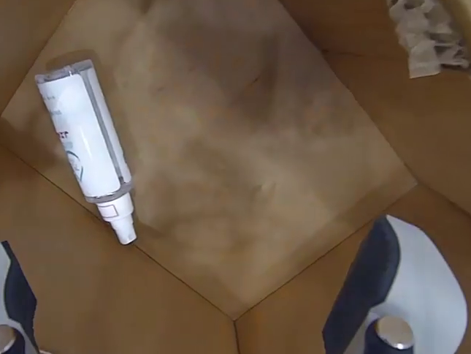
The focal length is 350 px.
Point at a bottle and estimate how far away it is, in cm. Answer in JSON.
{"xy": [73, 96], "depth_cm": 22.7}
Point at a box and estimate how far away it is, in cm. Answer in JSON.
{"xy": [271, 129], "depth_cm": 27.4}
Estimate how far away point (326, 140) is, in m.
0.279
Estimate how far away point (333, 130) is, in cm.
27.5
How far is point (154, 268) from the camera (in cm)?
32.7
